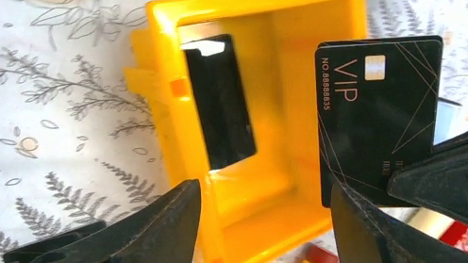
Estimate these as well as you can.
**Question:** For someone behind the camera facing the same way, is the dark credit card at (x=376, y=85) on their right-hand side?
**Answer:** Yes

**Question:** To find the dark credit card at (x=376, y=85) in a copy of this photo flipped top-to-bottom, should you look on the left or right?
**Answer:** Right

